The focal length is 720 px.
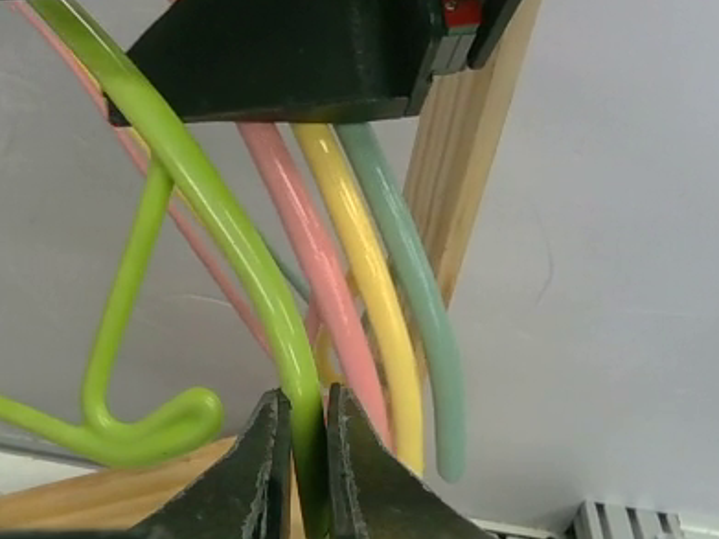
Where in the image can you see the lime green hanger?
(203, 192)

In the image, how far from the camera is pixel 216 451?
1.984ft

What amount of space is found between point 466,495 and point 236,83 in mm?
581

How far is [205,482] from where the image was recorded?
0.093 meters

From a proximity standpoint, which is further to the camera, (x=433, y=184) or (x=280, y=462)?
(x=433, y=184)

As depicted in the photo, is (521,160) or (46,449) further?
(46,449)

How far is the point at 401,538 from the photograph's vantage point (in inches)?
2.92

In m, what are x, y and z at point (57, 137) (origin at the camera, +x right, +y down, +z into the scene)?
(-0.214, -0.094, 0.505)

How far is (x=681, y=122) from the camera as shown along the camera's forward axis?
478 mm

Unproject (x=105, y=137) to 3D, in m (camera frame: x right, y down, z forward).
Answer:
(-0.179, -0.093, 0.503)

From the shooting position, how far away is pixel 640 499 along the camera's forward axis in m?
0.672

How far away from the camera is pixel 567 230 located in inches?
20.64

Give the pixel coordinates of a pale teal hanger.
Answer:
[423,306]

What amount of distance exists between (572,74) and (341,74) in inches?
12.77

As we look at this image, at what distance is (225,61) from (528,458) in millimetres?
552

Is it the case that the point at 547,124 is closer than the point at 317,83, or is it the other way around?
the point at 317,83

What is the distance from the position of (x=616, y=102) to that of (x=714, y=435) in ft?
1.055

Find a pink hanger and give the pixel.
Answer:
(293, 225)

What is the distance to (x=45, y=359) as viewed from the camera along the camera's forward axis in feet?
2.042

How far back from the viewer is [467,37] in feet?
0.530

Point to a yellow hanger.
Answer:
[368,280]
